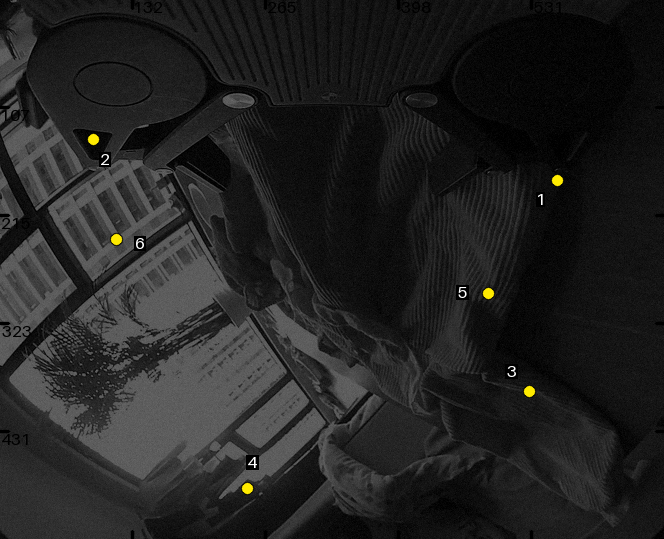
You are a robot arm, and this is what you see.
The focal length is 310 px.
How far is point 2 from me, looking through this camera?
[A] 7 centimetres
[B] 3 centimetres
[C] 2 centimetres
A
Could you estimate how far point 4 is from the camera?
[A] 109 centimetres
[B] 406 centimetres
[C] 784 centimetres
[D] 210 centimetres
D
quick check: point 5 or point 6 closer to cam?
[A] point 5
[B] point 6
A
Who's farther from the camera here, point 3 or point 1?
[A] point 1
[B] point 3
B
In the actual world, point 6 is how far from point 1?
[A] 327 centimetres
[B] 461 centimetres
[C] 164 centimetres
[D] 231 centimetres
D
